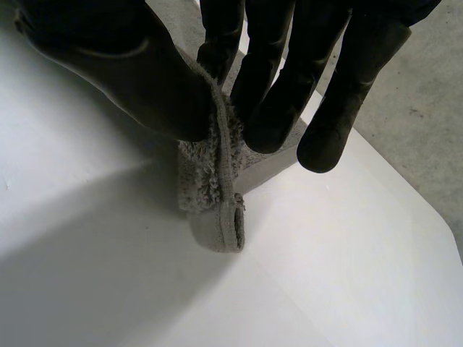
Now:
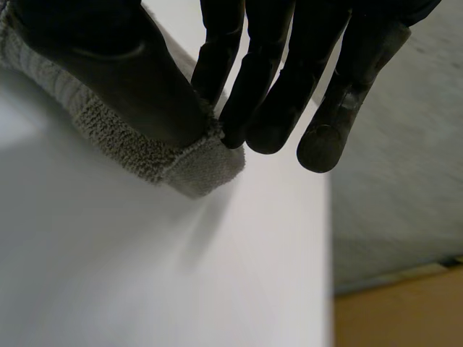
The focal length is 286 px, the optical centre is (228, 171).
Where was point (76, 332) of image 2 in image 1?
out of view
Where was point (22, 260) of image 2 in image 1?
out of view
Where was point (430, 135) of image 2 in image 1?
out of view
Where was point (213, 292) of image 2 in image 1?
out of view
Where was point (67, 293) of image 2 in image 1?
out of view
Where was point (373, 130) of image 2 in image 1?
out of view
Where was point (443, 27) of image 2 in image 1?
out of view
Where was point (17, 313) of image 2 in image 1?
out of view
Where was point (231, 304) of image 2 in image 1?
out of view
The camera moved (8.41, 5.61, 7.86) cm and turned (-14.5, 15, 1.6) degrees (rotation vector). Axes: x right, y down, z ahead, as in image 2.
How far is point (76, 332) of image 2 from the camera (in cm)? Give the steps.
In image 1: out of view, so can't triangulate
Depth ≈ 12.1 cm
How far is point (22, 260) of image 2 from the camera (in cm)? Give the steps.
In image 1: out of view, so can't triangulate
Depth ≈ 11.5 cm
